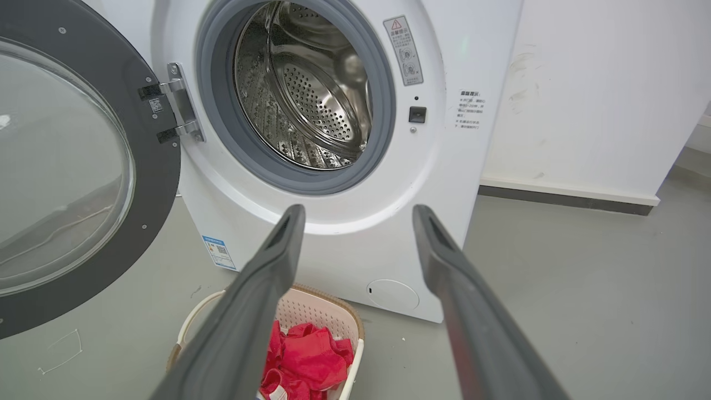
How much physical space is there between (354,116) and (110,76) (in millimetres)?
560

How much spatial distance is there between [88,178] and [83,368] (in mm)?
484

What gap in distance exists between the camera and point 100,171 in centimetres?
41.6

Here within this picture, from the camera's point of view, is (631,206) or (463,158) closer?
(463,158)

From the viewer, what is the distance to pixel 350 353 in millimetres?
487

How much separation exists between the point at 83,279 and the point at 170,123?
29.5 cm

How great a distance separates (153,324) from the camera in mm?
663

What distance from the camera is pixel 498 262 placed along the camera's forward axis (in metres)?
0.79

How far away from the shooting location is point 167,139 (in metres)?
0.48

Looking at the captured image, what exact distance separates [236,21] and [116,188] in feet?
1.08

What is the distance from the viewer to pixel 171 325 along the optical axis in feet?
2.17

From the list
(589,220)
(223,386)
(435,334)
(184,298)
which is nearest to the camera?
(223,386)

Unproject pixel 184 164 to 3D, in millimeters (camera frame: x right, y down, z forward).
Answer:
(-352, -68, 568)

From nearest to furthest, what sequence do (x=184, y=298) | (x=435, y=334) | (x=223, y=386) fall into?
(x=223, y=386)
(x=435, y=334)
(x=184, y=298)

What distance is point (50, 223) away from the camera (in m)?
0.39

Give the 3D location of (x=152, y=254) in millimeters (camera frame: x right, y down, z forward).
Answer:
(-646, 183, 869)

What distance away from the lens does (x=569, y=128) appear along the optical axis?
84.4 centimetres

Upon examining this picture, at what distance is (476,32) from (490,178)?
808 millimetres

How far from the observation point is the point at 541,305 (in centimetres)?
66.7

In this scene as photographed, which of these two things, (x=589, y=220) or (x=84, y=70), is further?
(x=589, y=220)

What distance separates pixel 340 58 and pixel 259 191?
0.43m

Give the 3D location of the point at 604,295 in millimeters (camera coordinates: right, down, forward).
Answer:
(644, 253, 676)
